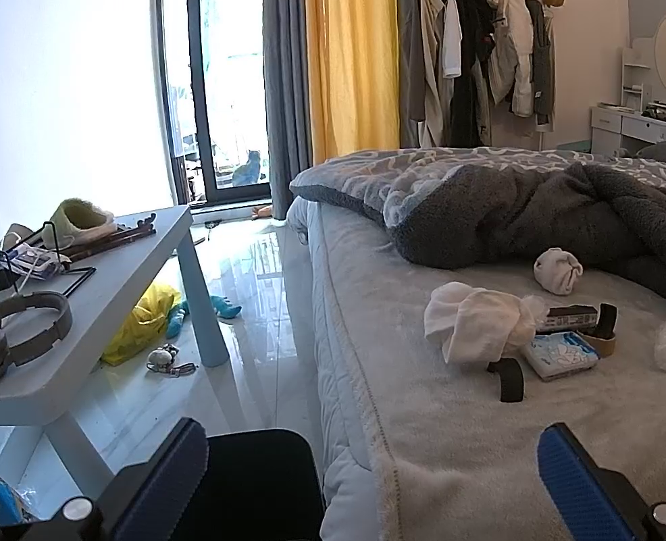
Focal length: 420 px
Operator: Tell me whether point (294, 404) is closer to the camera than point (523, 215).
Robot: no
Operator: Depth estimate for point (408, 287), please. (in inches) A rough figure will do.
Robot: 21
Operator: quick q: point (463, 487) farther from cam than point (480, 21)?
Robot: no
